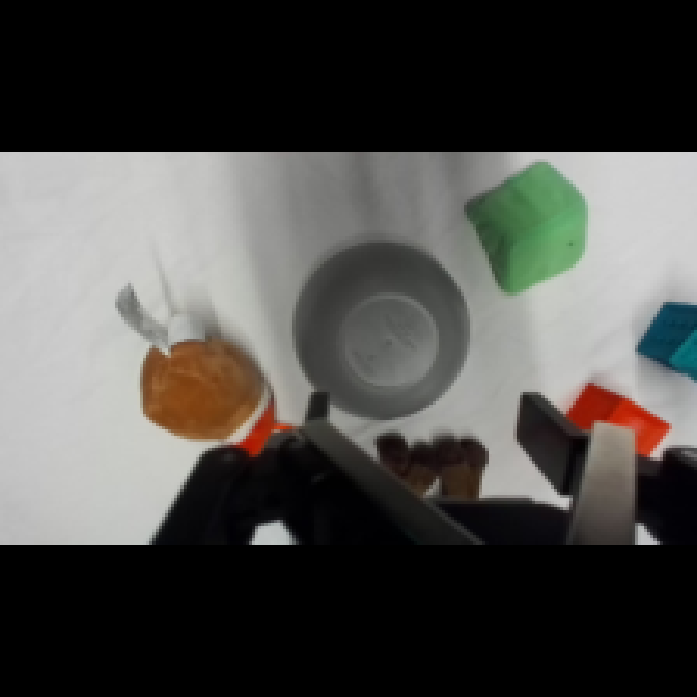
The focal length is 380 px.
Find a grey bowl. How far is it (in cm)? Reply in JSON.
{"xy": [381, 328], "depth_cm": 31.8}
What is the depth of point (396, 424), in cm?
40.3
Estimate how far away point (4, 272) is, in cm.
36.2
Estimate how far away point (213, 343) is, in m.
0.324
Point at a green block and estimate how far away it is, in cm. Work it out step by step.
Location: (533, 228)
Edges: (510, 177), (557, 272)
Span in pixels = √((557 - 510)² + (272 - 177)²) = 106 px
Actual span ≈ 9.8 cm
Depth = focal length × actual span / span in pixels = 380 × 9.8 / 106 = 35.1 cm
